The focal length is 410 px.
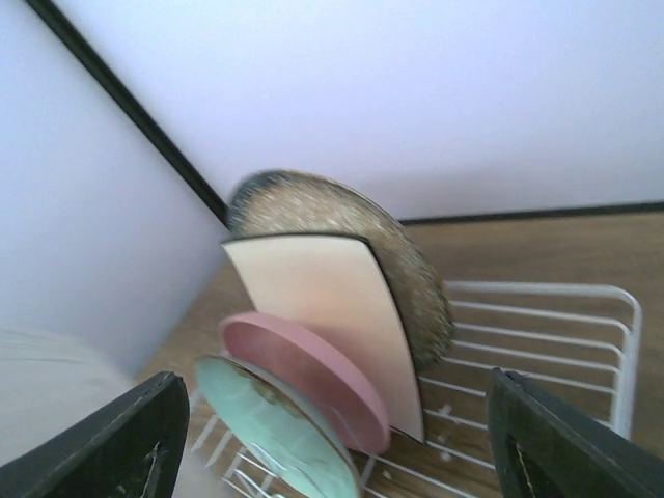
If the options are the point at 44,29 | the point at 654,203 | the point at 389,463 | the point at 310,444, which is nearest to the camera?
the point at 310,444

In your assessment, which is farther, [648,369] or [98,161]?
[98,161]

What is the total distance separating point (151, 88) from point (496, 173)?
2.135ft

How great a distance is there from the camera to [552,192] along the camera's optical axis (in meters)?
0.549

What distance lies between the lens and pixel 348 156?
0.677 metres

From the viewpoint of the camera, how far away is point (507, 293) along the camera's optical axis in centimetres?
48.5

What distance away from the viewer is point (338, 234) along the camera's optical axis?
0.341 m

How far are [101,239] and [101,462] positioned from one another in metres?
0.850

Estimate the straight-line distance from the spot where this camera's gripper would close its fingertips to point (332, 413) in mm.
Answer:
309

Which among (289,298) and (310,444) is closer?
(310,444)

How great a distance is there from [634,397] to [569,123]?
304mm

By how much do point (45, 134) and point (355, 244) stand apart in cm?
70.5

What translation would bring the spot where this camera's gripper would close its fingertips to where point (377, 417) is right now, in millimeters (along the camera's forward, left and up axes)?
(245, -38, -108)

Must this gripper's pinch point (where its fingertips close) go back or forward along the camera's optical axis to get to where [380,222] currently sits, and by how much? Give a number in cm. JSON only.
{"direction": "forward", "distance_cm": 24.2}

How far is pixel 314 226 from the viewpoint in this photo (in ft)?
1.311

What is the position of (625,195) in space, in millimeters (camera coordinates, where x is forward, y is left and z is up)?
(505, -372, 67)

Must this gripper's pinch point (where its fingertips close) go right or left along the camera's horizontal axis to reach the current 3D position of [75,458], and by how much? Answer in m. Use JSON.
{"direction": "left", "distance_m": 0.038}

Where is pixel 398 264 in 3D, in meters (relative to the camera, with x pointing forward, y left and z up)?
(0.355, -0.060, -0.013)

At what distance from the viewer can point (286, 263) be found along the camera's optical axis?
0.414 m

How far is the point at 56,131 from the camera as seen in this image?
29.26 inches

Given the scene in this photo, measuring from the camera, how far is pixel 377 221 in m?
0.338

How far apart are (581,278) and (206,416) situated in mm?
533

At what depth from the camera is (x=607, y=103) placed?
1.432ft

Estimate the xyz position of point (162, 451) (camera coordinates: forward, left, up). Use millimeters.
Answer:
(83, 35, -42)

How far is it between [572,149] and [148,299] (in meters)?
0.815

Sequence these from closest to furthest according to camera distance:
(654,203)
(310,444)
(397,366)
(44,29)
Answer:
1. (310,444)
2. (397,366)
3. (654,203)
4. (44,29)

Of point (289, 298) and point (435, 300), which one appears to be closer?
point (435, 300)
